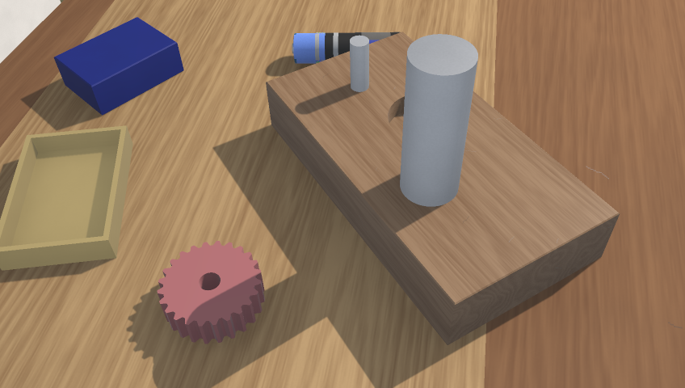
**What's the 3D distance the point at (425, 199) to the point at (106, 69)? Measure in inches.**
~8.1in

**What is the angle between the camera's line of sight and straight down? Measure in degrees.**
~43°

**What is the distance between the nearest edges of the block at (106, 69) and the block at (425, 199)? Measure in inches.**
~3.1in

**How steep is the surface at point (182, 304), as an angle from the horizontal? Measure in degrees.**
~0°

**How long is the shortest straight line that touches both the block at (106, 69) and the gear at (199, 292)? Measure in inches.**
~5.1in

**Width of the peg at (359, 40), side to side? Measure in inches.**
~0.4in

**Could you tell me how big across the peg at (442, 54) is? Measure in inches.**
~1.0in

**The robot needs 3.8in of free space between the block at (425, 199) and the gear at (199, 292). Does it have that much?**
no

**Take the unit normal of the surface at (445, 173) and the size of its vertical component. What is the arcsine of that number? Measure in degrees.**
~0°

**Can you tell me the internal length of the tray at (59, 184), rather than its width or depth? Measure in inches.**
~2.9in

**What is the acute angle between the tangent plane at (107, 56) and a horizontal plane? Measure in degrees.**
~0°

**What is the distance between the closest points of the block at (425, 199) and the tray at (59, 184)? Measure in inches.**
~3.0in

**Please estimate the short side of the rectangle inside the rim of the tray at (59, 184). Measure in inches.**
~1.8in

